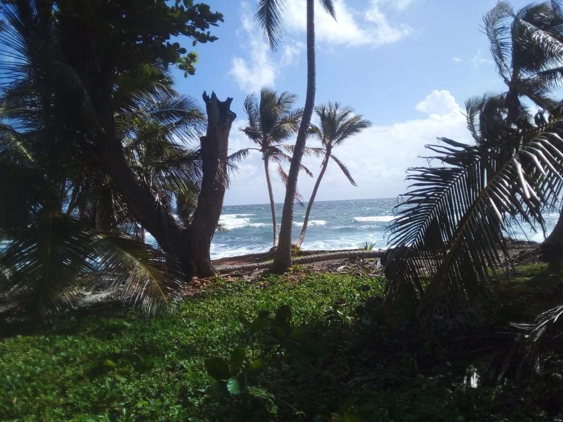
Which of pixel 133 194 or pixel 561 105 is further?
pixel 133 194

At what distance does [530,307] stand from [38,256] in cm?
602

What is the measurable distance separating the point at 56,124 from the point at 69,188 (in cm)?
181

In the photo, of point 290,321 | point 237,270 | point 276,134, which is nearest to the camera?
point 290,321

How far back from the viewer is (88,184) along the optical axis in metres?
8.99

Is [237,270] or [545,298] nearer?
[545,298]

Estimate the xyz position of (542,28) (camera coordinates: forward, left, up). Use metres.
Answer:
(10.59, -6.32, 4.41)

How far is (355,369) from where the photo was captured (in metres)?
3.87

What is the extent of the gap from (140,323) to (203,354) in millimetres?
1900

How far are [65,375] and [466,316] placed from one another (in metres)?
3.76

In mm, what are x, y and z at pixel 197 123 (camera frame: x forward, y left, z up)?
(10422, 2003, 2076)

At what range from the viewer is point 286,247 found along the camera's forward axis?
10516 millimetres

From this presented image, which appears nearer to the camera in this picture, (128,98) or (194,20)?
(194,20)

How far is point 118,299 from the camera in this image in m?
7.88

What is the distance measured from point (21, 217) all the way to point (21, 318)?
158 cm

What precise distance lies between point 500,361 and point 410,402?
90 cm

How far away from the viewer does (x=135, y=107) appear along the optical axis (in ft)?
31.2

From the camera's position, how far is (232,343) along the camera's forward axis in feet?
16.1

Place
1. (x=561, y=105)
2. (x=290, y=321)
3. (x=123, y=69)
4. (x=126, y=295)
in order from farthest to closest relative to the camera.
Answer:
(x=123, y=69) > (x=126, y=295) > (x=290, y=321) > (x=561, y=105)

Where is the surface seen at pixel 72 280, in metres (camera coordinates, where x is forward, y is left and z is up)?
(6.14, 2.93, -0.98)

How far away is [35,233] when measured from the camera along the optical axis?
6.27m

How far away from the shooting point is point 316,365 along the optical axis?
3951 mm

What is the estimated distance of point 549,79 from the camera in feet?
38.4
